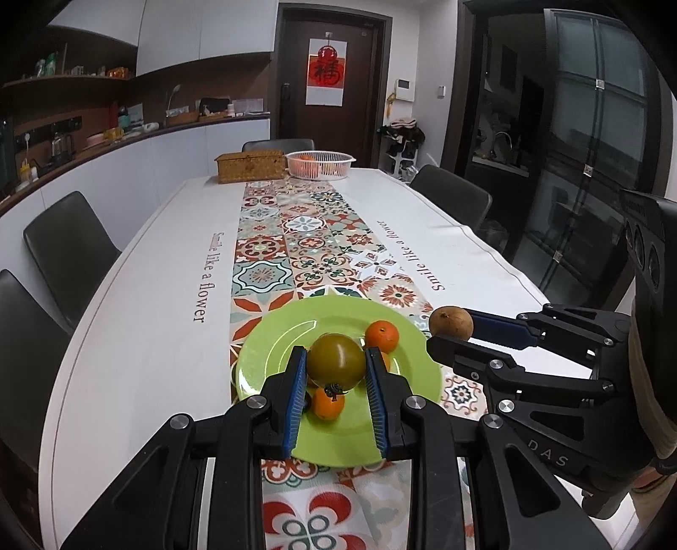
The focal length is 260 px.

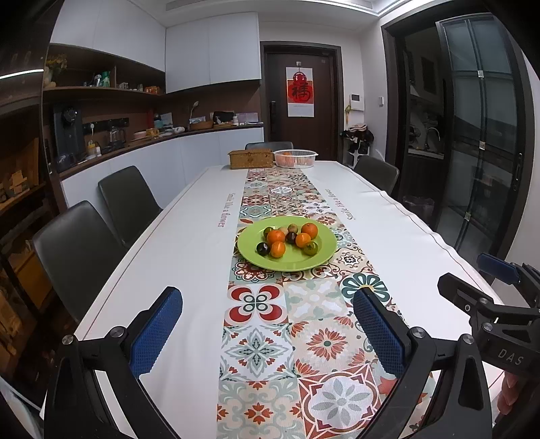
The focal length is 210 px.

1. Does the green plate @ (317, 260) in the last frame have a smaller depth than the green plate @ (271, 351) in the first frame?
No
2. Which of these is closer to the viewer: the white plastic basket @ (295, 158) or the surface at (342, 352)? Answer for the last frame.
surface at (342, 352)
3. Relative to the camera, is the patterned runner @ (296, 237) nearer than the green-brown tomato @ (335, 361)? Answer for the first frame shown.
No
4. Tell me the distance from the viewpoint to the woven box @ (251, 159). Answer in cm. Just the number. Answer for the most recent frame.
117
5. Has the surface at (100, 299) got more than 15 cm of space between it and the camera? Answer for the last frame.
Yes
